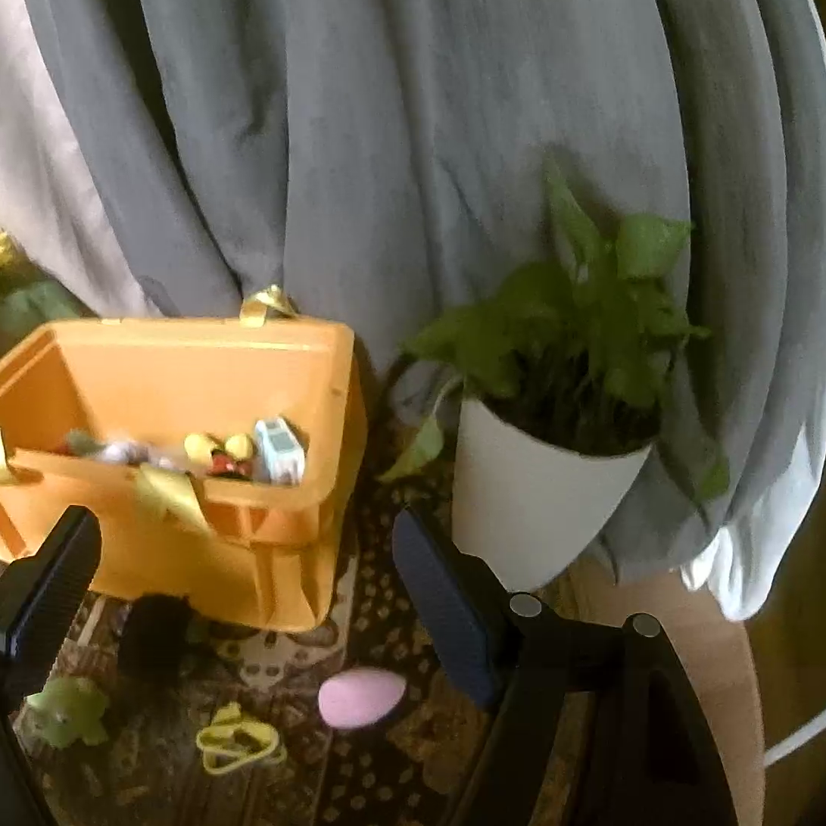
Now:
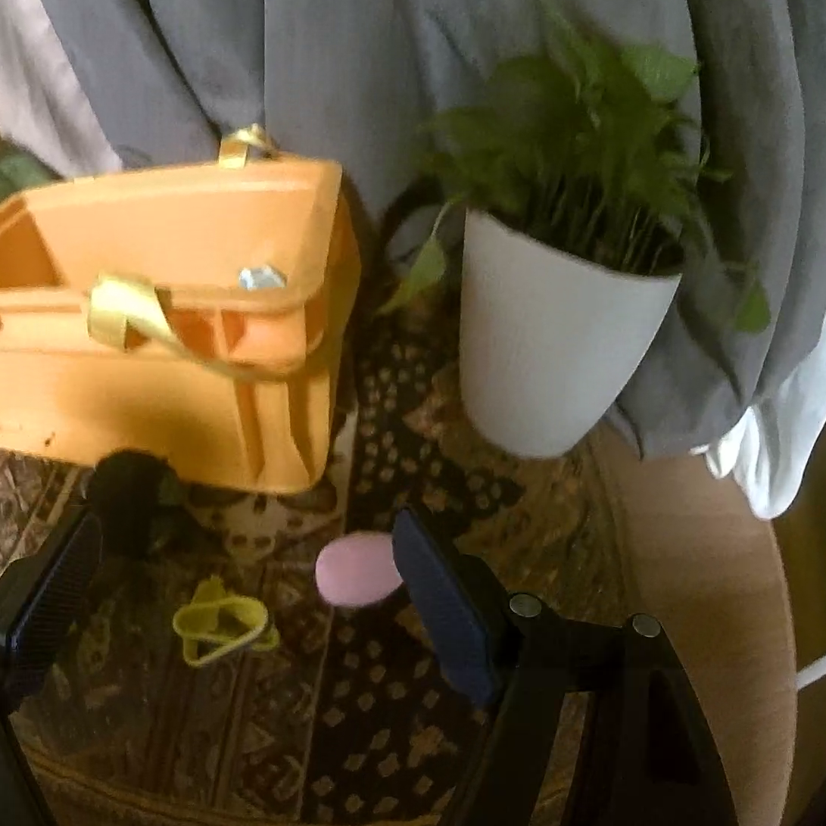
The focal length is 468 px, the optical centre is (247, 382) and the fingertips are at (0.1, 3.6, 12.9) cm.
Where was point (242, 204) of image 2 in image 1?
[260, 360]
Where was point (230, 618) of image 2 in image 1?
[245, 735]
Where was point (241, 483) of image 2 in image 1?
[254, 622]
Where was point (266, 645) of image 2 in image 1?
[275, 759]
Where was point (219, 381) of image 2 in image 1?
[241, 548]
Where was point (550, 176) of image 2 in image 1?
[541, 360]
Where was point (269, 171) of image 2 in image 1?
[286, 332]
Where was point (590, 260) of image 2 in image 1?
[568, 445]
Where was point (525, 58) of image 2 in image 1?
[527, 238]
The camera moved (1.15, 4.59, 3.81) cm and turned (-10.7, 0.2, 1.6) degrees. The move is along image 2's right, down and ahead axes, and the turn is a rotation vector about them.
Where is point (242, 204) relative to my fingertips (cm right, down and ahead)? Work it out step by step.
Same point in image 1: (260, 360)
Lens distortion: too large to triangulate
Estimated depth ≈ 33.5 cm
Right of the camera ≈ -0.4 cm
Down from the camera ≈ -13.4 cm
From the fingertips = (right, down, depth) - fingertips = (-0.4, -13.4, 33.5) - (0.1, 3.6, 12.9) = (-0.5, -17.0, 20.6) cm
Between the fingers? no
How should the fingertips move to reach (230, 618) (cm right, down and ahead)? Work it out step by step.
Same point in image 1: (245, 735)
Lens distortion: too large to triangulate
Estimated depth ≈ 21.5 cm
Right of the camera ≈ -0.8 cm
Down from the camera ≈ 11.9 cm
From the fingertips = (right, down, depth) - fingertips = (-0.8, 11.9, 21.5) - (0.1, 3.6, 12.9) = (-0.9, 8.3, 8.6) cm
Between the fingers? no
